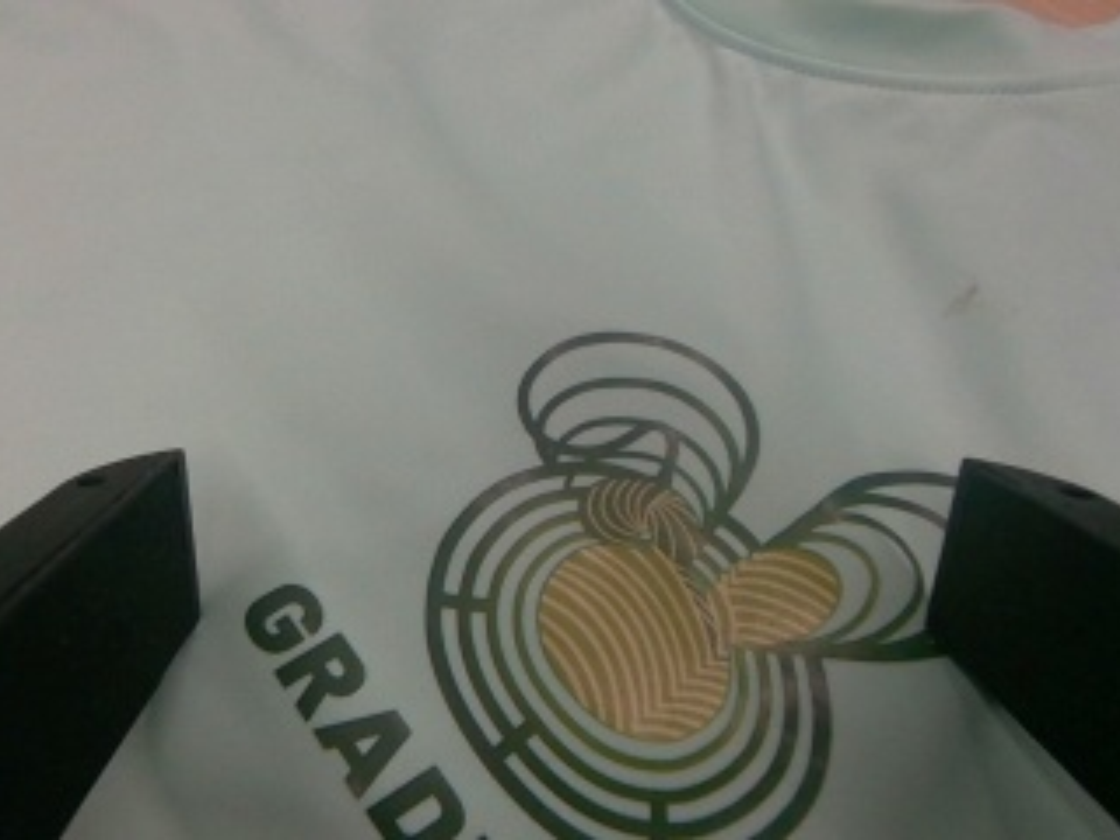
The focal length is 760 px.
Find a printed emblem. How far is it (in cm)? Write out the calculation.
Pixel: (631, 628)
Edge pixels: (464, 513), (827, 694)
Size in pixels = sqrt((827 - 464)**2 + (694 - 513)**2) = 406 px
True size ~ 4.9 cm
Depth = focal length * true size / size in pixels = 760 * 4.9 / 406 = 9.2 cm
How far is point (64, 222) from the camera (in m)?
0.123
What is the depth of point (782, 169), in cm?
13.0
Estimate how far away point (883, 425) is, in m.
0.107
